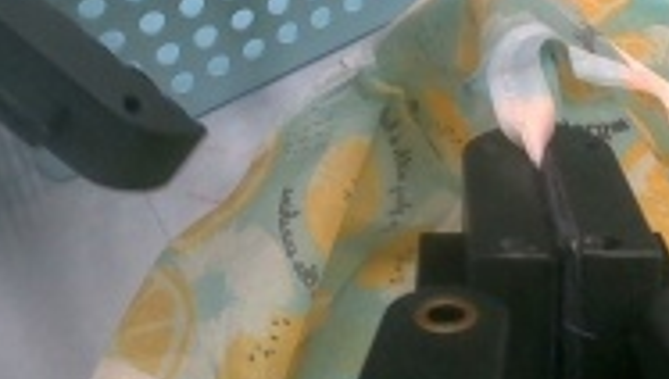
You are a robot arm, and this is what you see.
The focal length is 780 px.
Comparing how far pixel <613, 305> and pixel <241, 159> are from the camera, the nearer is pixel <613, 305>.
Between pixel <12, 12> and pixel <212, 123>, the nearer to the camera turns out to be pixel <12, 12>.
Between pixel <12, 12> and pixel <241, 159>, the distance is 19 centimeters.
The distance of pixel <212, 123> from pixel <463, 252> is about 25 centimeters.
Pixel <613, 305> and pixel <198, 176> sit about 25 centimeters from each other.
